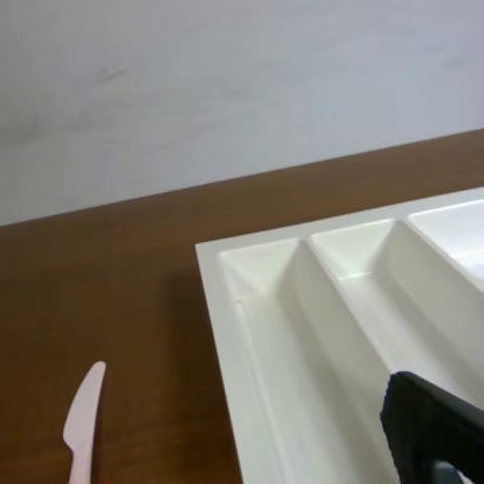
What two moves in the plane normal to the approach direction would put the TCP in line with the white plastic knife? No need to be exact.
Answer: left: 69 millimetres, down: 176 millimetres
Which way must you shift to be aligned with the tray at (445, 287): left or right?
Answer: right
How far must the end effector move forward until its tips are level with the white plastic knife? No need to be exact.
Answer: approximately 138 millimetres
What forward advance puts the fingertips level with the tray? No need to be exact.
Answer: approximately 196 millimetres
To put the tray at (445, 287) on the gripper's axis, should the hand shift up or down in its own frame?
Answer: down
